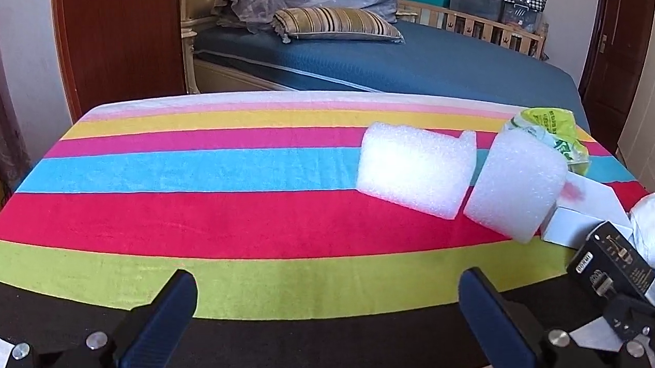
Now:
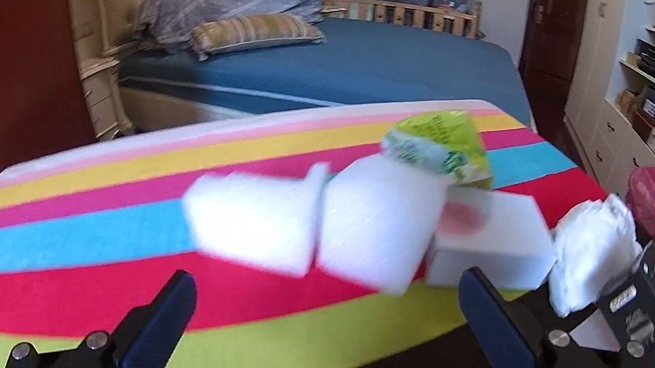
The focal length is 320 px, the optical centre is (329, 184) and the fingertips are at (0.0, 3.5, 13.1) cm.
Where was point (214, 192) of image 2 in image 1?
[395, 136]
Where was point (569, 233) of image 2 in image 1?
[641, 214]
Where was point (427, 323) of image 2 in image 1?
[542, 267]
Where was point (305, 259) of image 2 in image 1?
[458, 205]
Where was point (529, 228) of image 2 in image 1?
[613, 207]
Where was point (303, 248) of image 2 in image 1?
[460, 195]
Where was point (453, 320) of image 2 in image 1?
[558, 269]
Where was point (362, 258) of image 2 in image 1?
[503, 209]
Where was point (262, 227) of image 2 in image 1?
[434, 171]
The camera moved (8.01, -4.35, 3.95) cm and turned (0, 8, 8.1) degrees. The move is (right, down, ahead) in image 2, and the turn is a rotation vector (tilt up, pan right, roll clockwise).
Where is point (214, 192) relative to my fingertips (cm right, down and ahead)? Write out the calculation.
Same point in image 1: (395, 136)
Lens distortion: small
With the camera's turn undone = (395, 136) rotated by (0, -8, -8.1) degrees = (342, 131)
Parallax in x = 342 − 214 = 128 px
Pixels from centre = 342 − 329 = 13 px
Depth = (focal length × move right − pixels from centre × move ahead) / parallax = (320 × 8.01 − 13 × 3.95) / 128 = (2563.2 − 51.35) / 128 = 2511.85 / 128 = 19.6 cm
Right of the camera ≈ -7.3 cm
Down from the camera ≈ 0.5 cm
Offset = (right, down, depth) − fingertips = (-7.3, 0.5, 19.6) − (0.0, 3.5, 13.1) = (-7.3, -3.0, 6.5) cm
Between the fingers? no
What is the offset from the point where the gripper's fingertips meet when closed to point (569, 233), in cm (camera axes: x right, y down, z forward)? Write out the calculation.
Same point in image 1: (641, 214)
Lens distortion: too large to triangulate
Estimated depth ≈ 17.3 cm
Right of the camera ≈ 16.6 cm
Down from the camera ≈ 3.4 cm
Offset = (right, down, depth) − fingertips = (16.6, 3.4, 17.3) − (0.0, 3.5, 13.1) = (16.6, -0.1, 4.2) cm
Between the fingers? no
